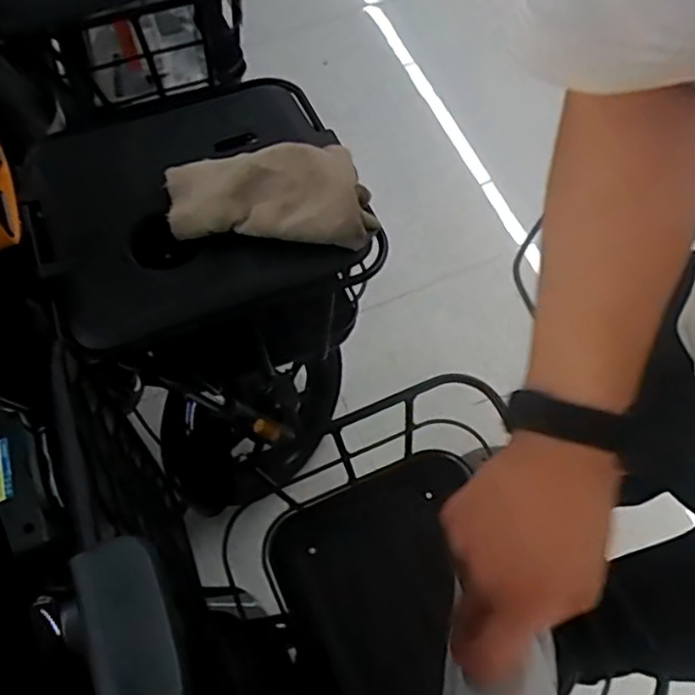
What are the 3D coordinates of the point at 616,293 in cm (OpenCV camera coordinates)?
(14.9, -3.0, 36.3)

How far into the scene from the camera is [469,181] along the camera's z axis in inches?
59.01

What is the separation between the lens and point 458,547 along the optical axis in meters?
0.353

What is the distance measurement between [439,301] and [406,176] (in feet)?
1.091

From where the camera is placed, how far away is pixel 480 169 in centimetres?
160.0

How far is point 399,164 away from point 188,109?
84.5 centimetres

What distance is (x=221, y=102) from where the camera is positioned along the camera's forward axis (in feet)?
2.377

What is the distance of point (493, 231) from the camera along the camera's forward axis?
1424mm

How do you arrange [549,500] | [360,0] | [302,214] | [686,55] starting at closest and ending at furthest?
[686,55] → [549,500] → [302,214] → [360,0]

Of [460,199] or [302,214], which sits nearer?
[302,214]

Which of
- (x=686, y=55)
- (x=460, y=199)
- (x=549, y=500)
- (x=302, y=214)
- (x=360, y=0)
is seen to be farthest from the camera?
(x=360, y=0)

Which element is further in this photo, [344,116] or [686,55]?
[344,116]

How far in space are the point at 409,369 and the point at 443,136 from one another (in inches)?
23.01

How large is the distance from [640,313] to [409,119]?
1294 mm

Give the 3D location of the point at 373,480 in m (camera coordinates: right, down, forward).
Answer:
(0.028, 0.144, 0.693)

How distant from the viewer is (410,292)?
135.5 centimetres

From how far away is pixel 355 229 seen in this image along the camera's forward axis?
0.574 m

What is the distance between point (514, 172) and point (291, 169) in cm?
106.7

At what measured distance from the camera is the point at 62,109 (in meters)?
0.833

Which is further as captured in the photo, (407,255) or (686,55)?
(407,255)

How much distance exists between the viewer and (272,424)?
3.167 feet

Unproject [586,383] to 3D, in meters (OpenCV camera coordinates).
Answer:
(0.133, 0.020, 0.363)

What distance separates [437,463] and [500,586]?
37.1cm
